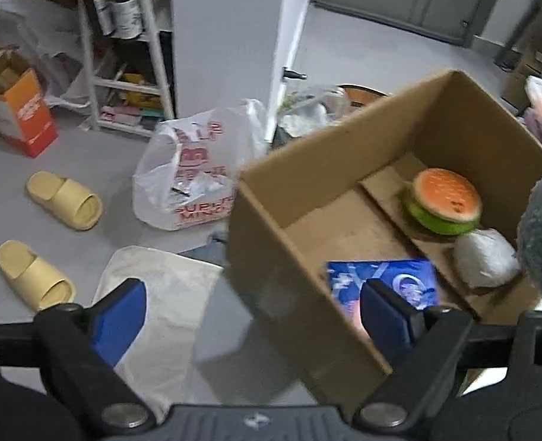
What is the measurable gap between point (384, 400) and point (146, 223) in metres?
1.001

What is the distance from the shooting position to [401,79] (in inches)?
60.96

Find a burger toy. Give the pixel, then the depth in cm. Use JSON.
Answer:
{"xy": [442, 200], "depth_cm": 30.3}

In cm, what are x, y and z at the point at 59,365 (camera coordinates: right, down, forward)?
(-3.9, 2.8, 7.3)

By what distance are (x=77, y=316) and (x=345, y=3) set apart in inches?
75.49

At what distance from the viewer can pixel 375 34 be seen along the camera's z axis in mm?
1676

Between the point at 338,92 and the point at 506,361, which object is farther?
the point at 338,92

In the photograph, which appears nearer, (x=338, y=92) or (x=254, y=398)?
(x=254, y=398)

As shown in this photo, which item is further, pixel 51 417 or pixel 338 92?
pixel 338 92

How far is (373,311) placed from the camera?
13.2 cm

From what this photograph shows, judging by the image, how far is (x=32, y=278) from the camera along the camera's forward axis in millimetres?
907

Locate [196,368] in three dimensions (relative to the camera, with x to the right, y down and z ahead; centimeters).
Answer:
(-4.6, 9.3, 26.5)

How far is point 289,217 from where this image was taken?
11.78 inches

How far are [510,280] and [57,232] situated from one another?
104.5 cm

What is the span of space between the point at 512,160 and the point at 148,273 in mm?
867

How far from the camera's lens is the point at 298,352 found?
25.1 centimetres

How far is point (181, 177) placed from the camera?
917mm

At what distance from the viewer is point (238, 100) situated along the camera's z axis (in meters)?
1.080

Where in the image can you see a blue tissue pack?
(379, 274)
